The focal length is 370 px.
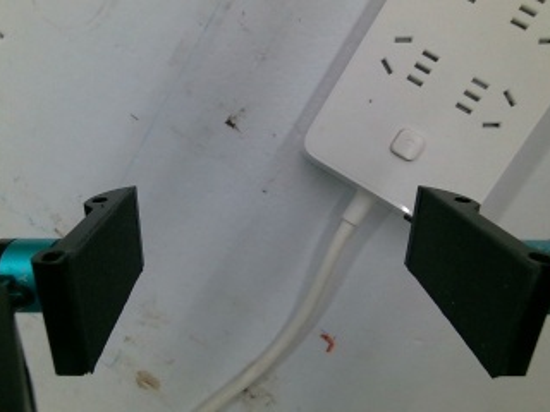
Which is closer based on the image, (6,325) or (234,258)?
(6,325)

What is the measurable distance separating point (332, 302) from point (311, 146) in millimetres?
91

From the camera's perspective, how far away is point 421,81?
17.6 centimetres

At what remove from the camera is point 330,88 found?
20.7cm

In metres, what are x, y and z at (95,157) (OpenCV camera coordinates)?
(-0.108, -0.030, 0.216)

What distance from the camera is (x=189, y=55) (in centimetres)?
21.0

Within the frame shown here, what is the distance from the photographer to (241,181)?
0.696 ft

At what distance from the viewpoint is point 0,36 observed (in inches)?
8.46

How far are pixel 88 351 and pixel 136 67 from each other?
0.182 m

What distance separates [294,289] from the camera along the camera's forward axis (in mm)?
214

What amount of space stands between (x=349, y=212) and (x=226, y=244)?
7.2cm

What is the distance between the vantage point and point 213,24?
20.8 cm

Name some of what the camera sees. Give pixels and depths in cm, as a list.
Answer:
- bare white table cover (7,103): 21.7 cm
- power strip (470,78): 17.5 cm

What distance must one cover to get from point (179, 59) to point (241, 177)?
77mm

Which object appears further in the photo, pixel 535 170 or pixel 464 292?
pixel 535 170

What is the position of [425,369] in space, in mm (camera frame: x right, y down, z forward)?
(83, 91, 214)

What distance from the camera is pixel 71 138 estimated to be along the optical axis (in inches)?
8.50

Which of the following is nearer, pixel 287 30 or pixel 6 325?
pixel 6 325
